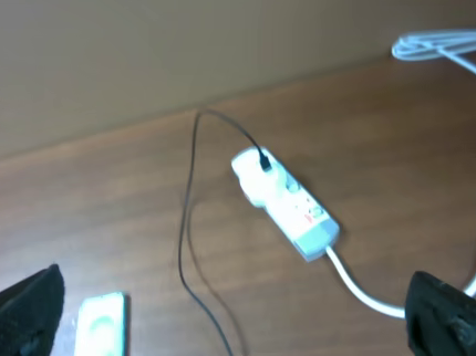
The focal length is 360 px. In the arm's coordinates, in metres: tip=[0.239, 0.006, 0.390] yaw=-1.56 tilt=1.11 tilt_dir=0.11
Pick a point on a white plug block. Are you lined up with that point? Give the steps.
White plug block: pixel (276, 194)
Where the gripper would land if lowered straight down: below the image
Gap right in the image ≈ -0.012 m
Gap up in the image ≈ 0.260 m
Image right, in the arm's axes = (cos(yaw), sin(yaw)) = (cos(-1.56), sin(-1.56)) = (0.011, -1.000)
Image up, in the arm's axes = (-sin(yaw), cos(yaw)) = (1.000, 0.011)
Move = gap right × image right + gap up × image up = -0.012 × (0.011, -1.000) + 0.260 × (1.000, 0.011) = (0.260, 0.015) m
New position = tip + move = (0.239, 0.006) + (0.260, 0.015) = (0.499, 0.021) m
Length of the move = √(0.260² + 0.015²) = 0.260 m
Lined up (within 0.02 m)? 0.260 ≥ 0.02, so no
